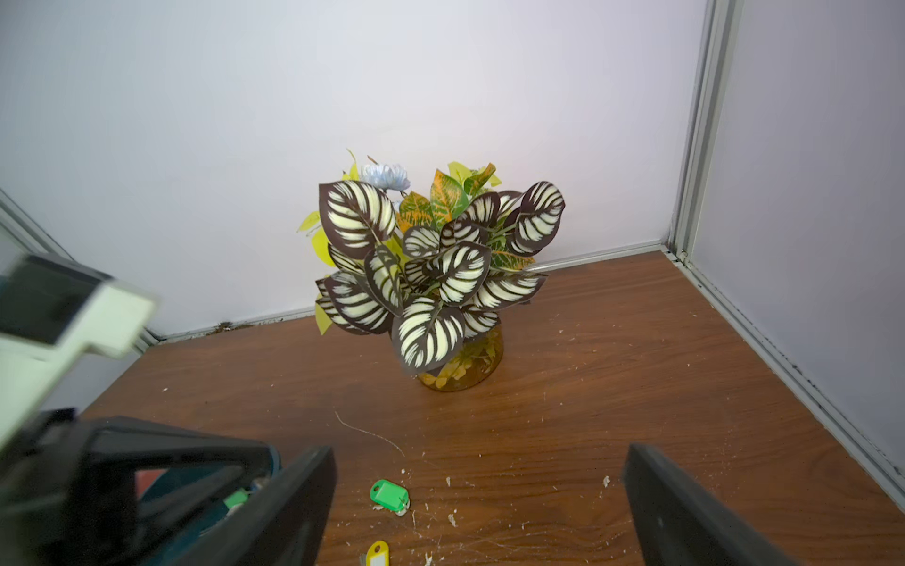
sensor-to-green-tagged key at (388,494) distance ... 357 mm
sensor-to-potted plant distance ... 248 mm
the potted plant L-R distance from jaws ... left by 30 mm
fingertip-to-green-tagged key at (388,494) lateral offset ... left by 93 mm
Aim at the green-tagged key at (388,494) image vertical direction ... down
